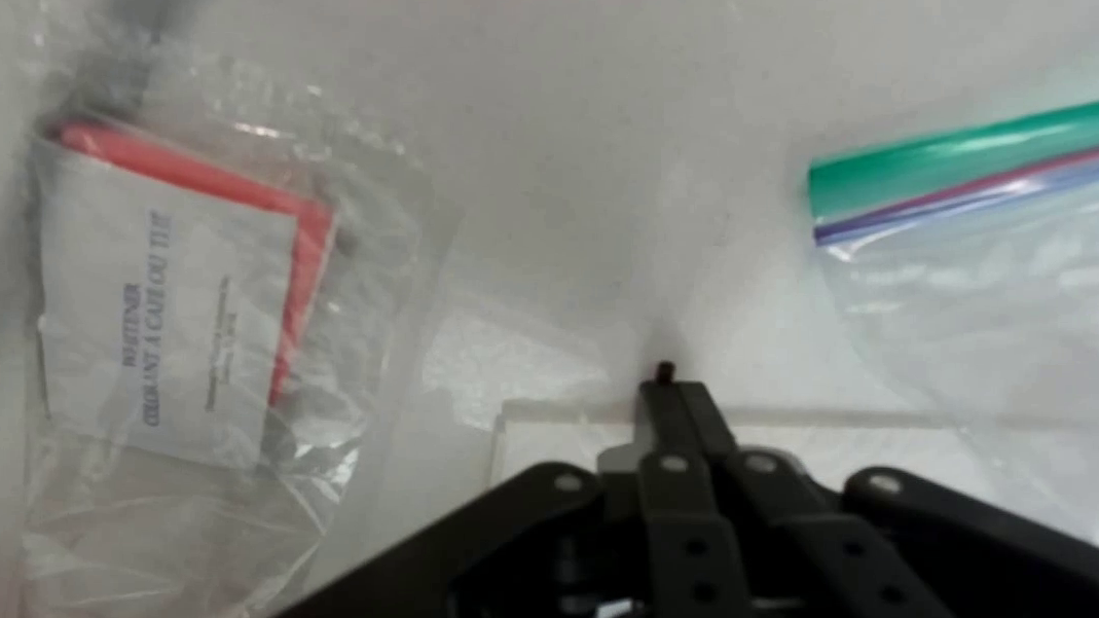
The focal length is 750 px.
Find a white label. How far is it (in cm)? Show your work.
Location: (166, 258)
Edges: (44, 290), (279, 330)
Size in pixels = sqrt((279 - 44)^2 + (330 - 290)^2) = 238 px
Physical size ≈ 4.2 cm
Depth = focal length * physical size / size in pixels = 750 * 4.2 / 238 = 13.2 cm
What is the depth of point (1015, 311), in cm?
16.7
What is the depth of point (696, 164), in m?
0.142
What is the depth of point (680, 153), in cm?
14.0
